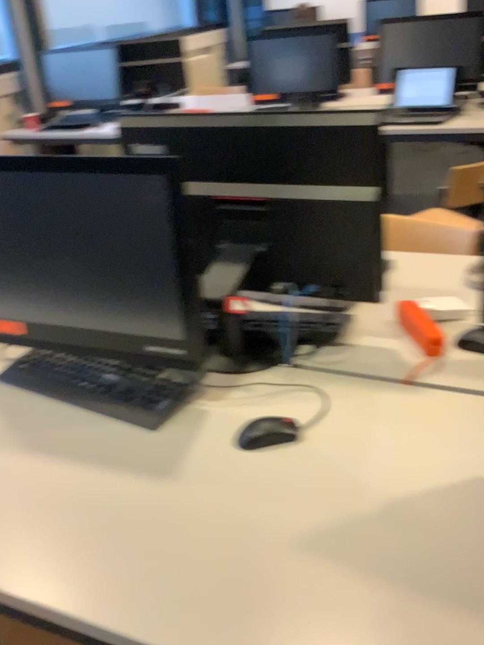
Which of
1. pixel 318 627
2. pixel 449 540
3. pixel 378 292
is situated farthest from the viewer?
pixel 378 292

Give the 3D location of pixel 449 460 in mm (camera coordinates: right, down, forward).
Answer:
(330, 219, 1131)

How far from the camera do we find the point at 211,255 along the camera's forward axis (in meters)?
1.51

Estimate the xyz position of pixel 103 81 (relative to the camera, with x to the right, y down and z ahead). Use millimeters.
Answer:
(-952, -1663, 5028)

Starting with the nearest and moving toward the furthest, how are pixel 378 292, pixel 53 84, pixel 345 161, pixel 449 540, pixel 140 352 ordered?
pixel 449 540 → pixel 345 161 → pixel 140 352 → pixel 378 292 → pixel 53 84

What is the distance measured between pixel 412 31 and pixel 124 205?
3.23m

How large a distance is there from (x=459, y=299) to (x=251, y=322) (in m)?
0.51

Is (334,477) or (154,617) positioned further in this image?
(334,477)

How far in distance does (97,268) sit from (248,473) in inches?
19.5

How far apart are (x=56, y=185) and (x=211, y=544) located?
2.38ft

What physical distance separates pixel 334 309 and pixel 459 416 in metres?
0.47

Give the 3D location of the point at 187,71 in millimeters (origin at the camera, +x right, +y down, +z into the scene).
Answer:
(-374, -1736, 5027)

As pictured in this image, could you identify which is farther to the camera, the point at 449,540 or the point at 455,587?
the point at 449,540

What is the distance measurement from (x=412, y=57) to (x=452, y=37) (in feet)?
0.75

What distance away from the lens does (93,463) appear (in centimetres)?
122

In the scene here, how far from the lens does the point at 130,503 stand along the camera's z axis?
43.9 inches

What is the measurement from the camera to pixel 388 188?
1.37 meters

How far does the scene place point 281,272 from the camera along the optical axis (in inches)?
59.5

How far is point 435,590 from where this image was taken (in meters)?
0.89

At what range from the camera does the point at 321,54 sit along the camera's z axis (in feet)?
14.4

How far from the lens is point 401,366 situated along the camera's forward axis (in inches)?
56.0

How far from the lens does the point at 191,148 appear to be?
149cm
